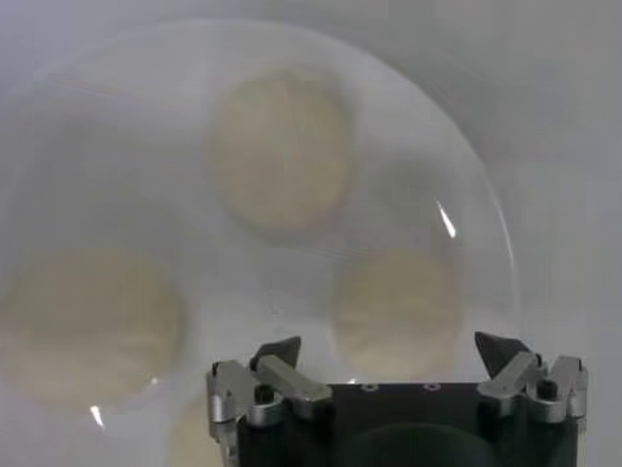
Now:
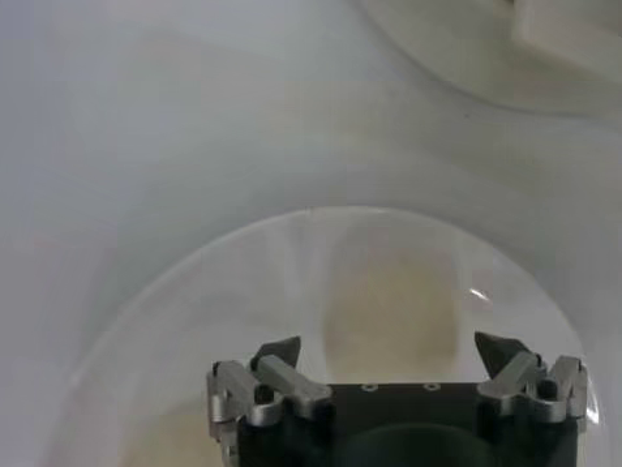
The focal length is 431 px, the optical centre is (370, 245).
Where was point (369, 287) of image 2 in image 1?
[252, 115]
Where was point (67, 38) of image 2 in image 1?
out of view
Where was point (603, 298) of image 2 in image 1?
[500, 126]
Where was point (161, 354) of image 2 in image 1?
[27, 198]
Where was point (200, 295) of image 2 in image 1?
[63, 131]
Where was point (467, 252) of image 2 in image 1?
[351, 71]
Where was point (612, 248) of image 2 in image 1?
[505, 77]
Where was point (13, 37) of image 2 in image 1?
out of view
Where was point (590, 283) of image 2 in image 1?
[486, 112]
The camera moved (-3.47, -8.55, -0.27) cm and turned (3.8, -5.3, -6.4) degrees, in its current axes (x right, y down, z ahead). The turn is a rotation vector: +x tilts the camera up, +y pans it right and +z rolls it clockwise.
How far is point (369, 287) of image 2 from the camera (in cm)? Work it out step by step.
Same point in image 1: (252, 115)
Lens distortion: small
With the camera's turn undone = (252, 115) rotated by (-3.8, 5.3, 6.4) degrees = (309, 138)
Disparity in y = 138 - 287 = -149 px
Pixels from centre = 138 - 245 = -107 px
Depth = (focal length * move down - pixels from centre * move ahead) / disparity = (431 * (-8.55) - (-107) * (-0.27)) / (-149) = (-3685.05 - 28.89) / (-149) = -3713.94 / (-149) = 24.9 cm
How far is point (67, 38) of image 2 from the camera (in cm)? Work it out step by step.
Same point in image 1: out of view, so can't triangulate
Estimated depth ≈ 23.0 cm
